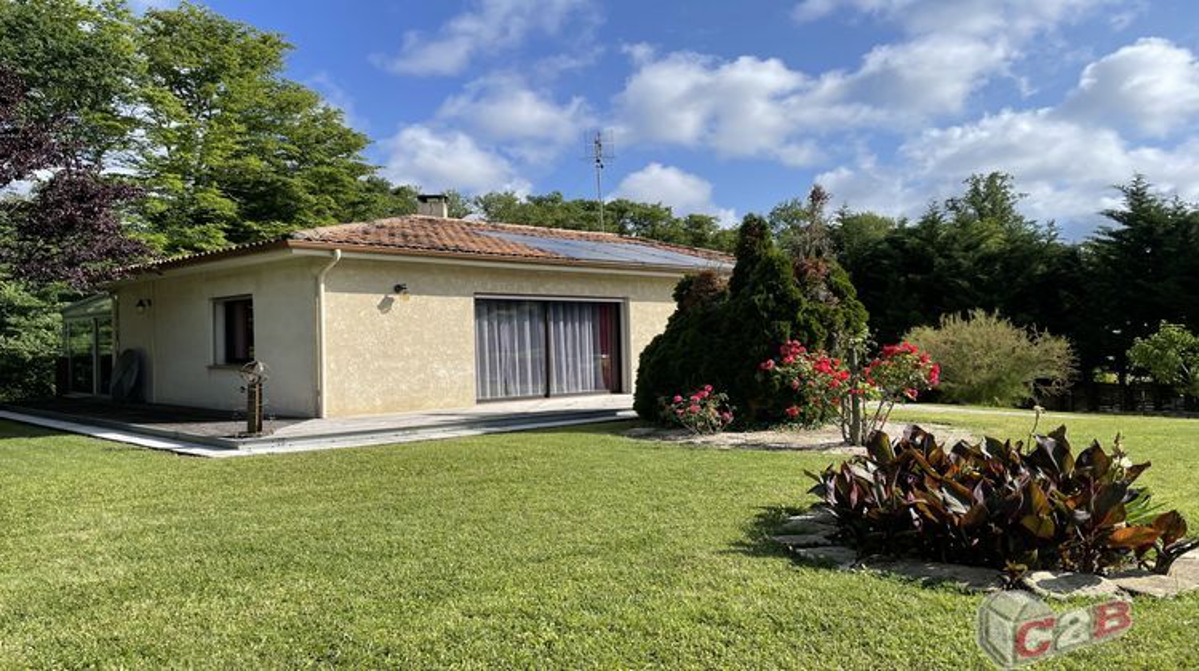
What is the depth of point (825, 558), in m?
4.504
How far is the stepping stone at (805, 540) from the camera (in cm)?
481.2
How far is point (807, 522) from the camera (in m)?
5.176
